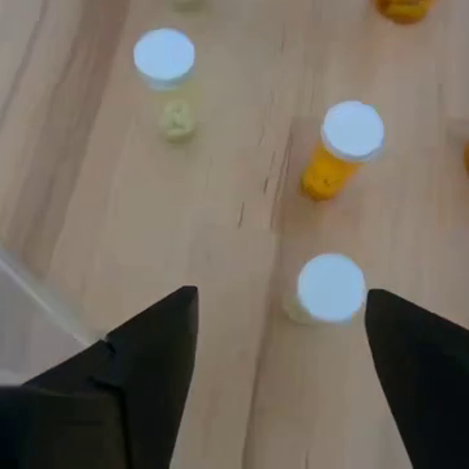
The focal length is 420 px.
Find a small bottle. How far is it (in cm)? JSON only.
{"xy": [330, 287], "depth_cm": 15.6}
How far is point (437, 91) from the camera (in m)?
0.252
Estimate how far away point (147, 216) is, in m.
0.218
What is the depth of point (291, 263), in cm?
22.0
